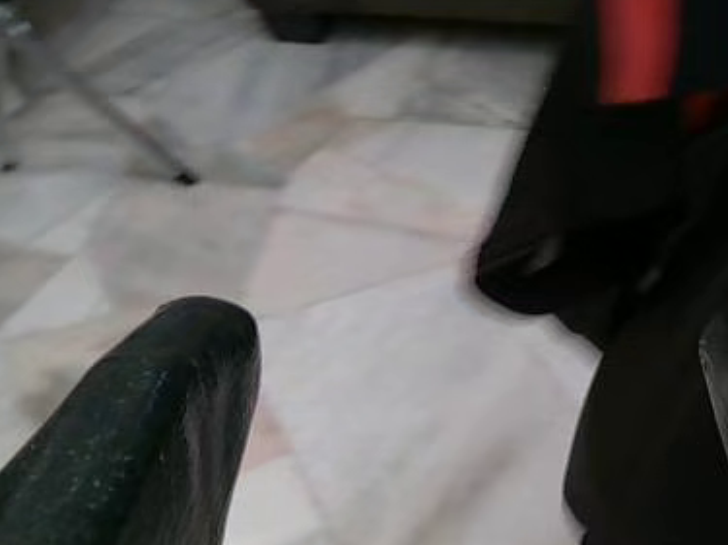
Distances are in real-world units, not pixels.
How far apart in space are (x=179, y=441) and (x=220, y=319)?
0.022 metres

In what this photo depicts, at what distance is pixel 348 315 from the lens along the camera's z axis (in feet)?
3.518

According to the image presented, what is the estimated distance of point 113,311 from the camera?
115.9 centimetres

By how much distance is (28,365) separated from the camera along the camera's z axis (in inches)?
44.06

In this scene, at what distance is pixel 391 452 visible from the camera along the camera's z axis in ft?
3.044

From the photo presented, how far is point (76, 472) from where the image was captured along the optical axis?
63 mm

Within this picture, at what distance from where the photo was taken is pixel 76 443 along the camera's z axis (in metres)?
0.065

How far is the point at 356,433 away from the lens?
3.129ft

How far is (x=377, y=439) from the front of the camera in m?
0.942

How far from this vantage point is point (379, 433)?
3.108ft

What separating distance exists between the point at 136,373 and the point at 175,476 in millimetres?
10

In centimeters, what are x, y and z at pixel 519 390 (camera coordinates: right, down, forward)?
(19.0, 14.5, 94.7)

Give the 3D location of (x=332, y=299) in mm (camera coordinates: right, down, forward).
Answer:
(-42, 39, 1096)

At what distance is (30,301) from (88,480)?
123.6cm

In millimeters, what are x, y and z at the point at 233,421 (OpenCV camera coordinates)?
(-15, 17, 92)
